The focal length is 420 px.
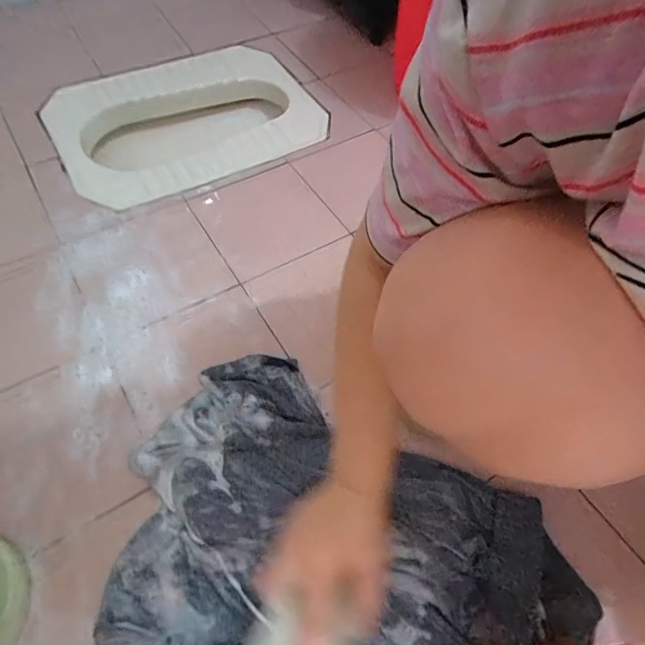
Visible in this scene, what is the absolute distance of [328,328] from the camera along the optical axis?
57.2 centimetres

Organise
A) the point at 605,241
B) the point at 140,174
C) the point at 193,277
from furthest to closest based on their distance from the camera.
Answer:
the point at 140,174 > the point at 193,277 > the point at 605,241

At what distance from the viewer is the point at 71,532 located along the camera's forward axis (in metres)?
0.438

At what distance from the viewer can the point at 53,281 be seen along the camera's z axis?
57.9cm

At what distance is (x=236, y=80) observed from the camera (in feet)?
2.859

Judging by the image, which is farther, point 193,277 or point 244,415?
point 193,277

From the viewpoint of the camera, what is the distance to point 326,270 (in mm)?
637

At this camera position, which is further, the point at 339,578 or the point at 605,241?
the point at 339,578

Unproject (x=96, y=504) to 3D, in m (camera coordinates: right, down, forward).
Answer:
(-0.248, 0.199, 0.455)

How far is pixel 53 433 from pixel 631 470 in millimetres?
550

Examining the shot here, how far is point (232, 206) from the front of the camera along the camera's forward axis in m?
0.737

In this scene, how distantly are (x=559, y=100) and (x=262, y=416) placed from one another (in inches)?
16.37

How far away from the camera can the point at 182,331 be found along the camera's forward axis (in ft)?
1.856

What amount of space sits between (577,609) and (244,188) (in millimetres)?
719

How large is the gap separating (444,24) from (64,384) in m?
0.546

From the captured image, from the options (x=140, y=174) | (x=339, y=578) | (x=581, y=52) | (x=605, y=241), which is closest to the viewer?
(x=581, y=52)

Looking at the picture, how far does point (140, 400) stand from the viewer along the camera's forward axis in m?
0.511

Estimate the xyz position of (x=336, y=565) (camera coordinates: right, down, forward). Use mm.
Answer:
(12, 207, 355)

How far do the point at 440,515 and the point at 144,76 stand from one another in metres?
0.930

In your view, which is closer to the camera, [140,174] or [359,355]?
[359,355]

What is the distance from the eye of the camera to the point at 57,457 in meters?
0.474

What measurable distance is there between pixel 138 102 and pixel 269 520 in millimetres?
799

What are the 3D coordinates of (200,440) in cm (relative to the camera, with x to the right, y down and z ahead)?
(-14.4, 13.8, 48.7)
